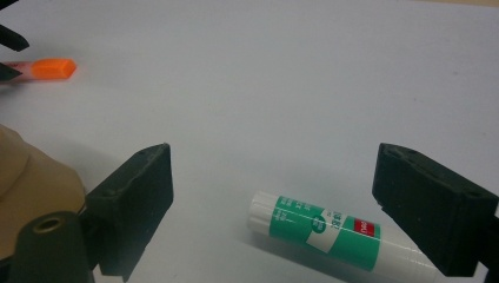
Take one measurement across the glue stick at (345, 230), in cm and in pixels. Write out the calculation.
Physical size ≈ 2.3 cm
Edges: (337, 257), (350, 216)
Apparent size = √((350 - 337)² + (257 - 216)²) = 43 px
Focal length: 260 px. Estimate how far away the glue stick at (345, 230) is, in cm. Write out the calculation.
Depth = focal length · physical size / apparent size = 260 · 2.3 / 43 = 13.9 cm
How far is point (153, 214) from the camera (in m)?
0.08
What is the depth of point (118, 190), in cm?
6.5
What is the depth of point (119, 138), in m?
0.23
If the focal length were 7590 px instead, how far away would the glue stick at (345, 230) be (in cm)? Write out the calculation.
Depth = focal length · physical size / apparent size = 7590 · 2.3 / 43 = 406.0 cm
